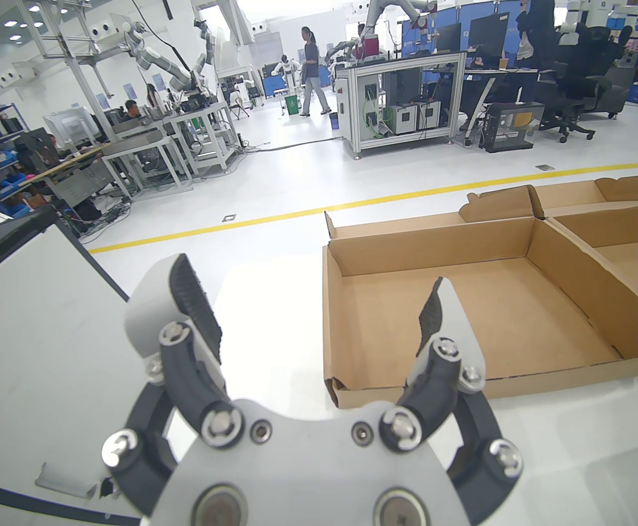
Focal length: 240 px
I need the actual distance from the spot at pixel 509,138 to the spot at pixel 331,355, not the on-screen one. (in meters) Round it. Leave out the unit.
3.4
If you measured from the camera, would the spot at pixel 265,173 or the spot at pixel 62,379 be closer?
spot at pixel 62,379
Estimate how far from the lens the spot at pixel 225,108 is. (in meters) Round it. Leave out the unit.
3.8
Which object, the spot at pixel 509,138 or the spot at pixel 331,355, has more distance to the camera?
spot at pixel 509,138
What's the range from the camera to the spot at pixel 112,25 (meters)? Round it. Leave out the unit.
2.9
